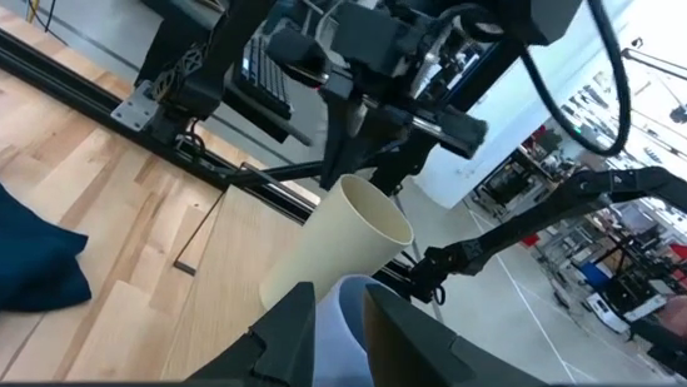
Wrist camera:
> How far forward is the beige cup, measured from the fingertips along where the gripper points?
around 8.0 in
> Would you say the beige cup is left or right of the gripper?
right
